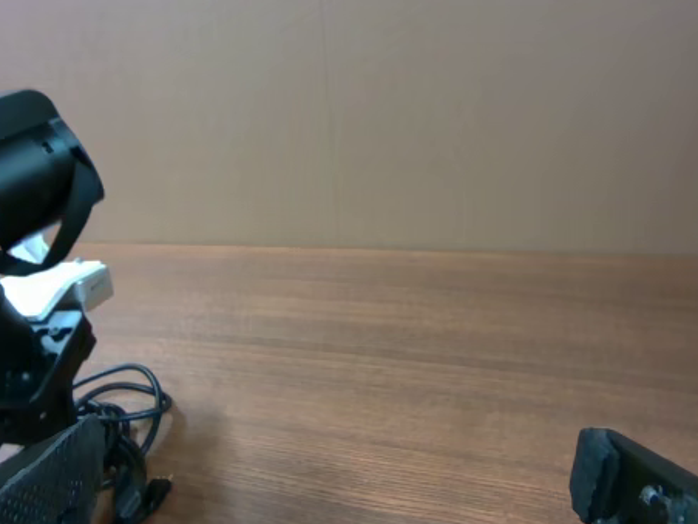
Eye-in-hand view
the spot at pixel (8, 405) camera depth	25.0 centimeters.
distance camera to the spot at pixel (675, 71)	49.1 centimeters.
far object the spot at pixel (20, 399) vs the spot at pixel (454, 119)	The spot at pixel (454, 119).
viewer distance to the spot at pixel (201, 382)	42.5 centimeters.
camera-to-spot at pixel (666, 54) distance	48.7 centimeters.
